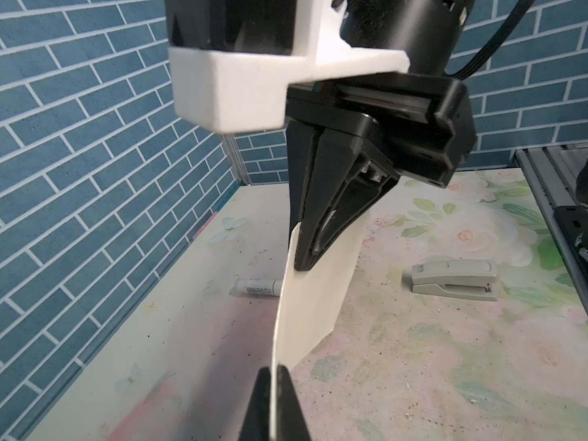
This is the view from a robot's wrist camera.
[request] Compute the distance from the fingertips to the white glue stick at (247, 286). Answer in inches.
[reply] 16.5
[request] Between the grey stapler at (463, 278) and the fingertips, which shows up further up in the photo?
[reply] the grey stapler at (463, 278)
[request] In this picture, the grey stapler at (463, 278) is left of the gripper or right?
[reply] right
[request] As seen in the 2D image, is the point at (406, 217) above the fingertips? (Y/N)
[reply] Y
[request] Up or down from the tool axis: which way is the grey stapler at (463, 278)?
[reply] down
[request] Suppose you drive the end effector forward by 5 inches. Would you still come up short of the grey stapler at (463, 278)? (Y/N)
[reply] Y
